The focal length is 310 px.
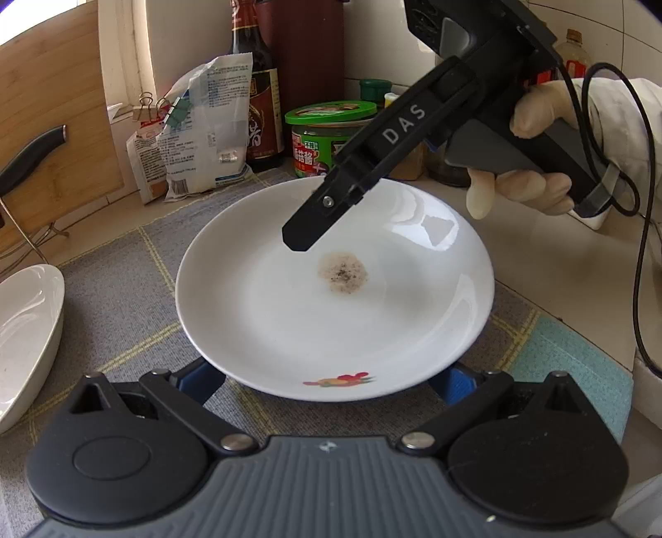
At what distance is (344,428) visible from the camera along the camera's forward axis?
0.447 feet

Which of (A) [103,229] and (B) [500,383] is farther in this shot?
(A) [103,229]

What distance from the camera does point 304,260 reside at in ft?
0.694

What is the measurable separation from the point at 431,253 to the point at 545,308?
0.339ft

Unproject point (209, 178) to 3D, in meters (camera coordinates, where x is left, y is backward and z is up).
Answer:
(0.133, -0.318, 0.112)

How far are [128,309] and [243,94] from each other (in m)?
0.247

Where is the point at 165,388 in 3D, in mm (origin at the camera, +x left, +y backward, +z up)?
(49, -80, -33)

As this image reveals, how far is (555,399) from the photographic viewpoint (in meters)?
0.074

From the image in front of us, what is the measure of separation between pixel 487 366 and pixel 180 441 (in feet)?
0.529

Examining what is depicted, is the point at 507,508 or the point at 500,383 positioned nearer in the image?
the point at 507,508

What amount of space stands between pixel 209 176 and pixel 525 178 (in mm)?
306

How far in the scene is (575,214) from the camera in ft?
0.943

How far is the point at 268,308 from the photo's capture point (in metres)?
0.180

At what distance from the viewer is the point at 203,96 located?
0.275 m

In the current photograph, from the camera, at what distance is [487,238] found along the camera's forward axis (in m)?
0.254

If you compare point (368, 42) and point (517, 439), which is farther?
point (368, 42)

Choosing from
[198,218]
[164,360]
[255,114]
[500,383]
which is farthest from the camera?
[255,114]

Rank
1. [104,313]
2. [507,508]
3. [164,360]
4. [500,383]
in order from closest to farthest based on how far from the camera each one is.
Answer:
[507,508], [500,383], [164,360], [104,313]

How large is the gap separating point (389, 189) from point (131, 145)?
0.302 m

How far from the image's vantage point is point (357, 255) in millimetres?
214

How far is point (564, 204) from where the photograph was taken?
14.6cm

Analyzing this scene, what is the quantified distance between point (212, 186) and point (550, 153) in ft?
1.068

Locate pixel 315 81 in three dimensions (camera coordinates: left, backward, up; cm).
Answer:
(1.6, -34.6, 25.9)
